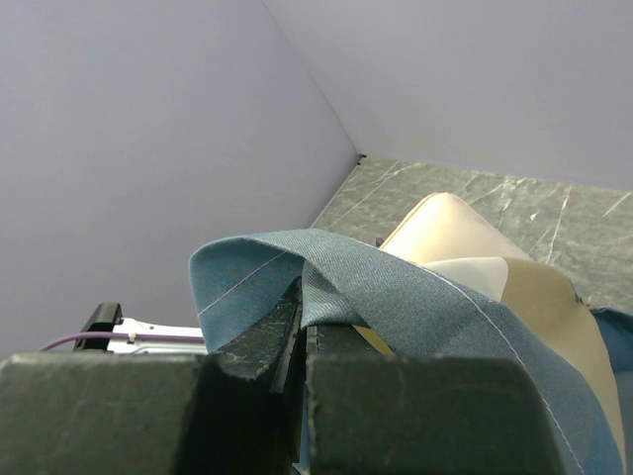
Give me the range from the camera to the surface at (215, 85). Measure in cm.

The surface at (215, 85) sits about 84.1 centimeters away.

Estimate, in the real 3D scene, the distance from the surface at (193, 377) to the surface at (339, 121). Measure in cm.

My estimate is 110.0 centimeters.

what is distance of the surface at (291, 128) to the camera
Measure in cm.

It's 99.4 centimeters away.

